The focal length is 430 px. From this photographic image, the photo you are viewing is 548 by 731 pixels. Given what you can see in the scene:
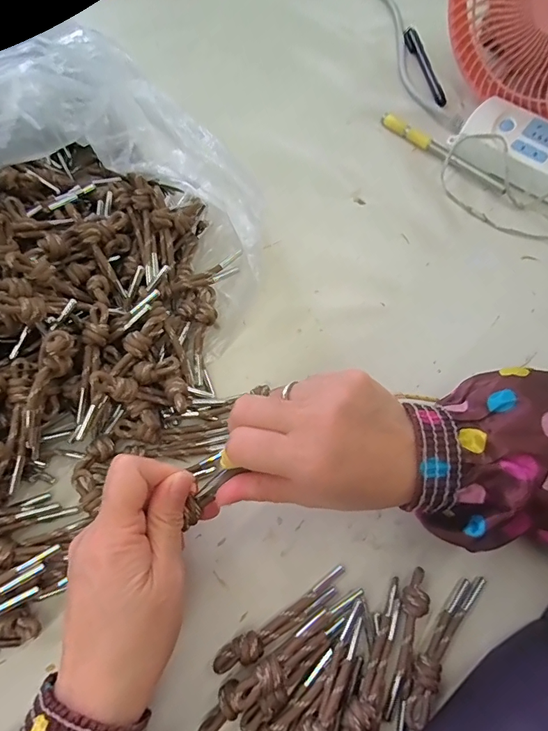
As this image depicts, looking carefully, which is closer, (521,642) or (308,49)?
(521,642)

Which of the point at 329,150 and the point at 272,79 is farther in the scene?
the point at 272,79

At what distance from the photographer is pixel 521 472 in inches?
8.55

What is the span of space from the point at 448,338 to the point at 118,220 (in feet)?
0.917

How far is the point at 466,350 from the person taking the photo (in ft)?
1.139

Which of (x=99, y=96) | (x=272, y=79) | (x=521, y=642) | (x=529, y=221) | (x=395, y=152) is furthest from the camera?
(x=272, y=79)

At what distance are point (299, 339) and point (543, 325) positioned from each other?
0.205 metres

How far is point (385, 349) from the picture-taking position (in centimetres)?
35.0

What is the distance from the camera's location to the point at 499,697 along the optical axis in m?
0.221

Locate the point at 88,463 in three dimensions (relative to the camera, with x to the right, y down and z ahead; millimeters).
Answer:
(-122, 65, 284)

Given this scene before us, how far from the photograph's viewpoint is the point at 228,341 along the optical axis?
13.66 inches

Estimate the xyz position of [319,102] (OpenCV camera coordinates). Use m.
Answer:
(0.053, -0.300, 0.492)

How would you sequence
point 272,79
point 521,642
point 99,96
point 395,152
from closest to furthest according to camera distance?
point 521,642
point 99,96
point 395,152
point 272,79

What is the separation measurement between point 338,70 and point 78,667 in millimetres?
615

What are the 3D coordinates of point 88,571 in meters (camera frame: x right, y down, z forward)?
(-0.088, 0.098, 0.204)

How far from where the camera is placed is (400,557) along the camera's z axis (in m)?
0.281

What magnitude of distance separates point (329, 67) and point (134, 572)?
0.577 meters

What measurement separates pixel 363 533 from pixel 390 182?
0.331 m

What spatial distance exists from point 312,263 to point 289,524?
0.221m

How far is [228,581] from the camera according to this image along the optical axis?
0.273 meters

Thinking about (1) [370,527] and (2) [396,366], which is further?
(2) [396,366]

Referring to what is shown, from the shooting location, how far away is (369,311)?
14.25 inches

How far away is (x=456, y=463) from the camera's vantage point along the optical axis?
230 millimetres
